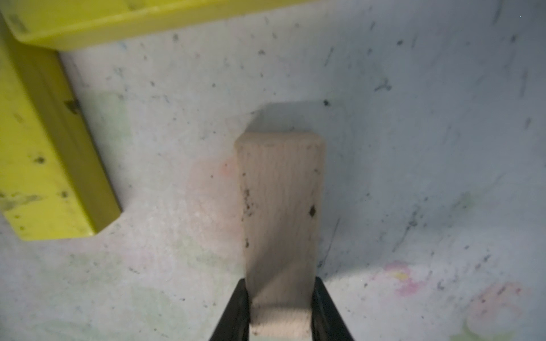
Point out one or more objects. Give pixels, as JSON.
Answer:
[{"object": "tan bar", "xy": [281, 200]}]

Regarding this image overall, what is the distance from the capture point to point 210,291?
10.2 centimetres

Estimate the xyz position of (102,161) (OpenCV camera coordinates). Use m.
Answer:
(-0.069, -0.006, 0.076)

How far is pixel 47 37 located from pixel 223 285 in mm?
107

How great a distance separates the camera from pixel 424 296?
10.5cm

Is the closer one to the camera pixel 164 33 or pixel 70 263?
pixel 164 33

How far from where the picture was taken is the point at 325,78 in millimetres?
67

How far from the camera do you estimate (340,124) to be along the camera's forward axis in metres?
0.07

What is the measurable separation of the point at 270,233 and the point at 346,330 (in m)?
0.04

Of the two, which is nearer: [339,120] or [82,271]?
[339,120]

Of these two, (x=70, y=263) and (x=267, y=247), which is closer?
(x=267, y=247)

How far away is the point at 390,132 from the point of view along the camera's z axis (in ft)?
0.24

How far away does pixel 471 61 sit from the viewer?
66mm

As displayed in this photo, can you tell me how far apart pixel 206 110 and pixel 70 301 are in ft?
0.41

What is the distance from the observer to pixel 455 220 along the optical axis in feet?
0.29

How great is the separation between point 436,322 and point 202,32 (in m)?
0.18

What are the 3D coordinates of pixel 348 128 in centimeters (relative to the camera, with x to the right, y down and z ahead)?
(2.8, -1.7, 7.4)

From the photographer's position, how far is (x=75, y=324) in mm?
111
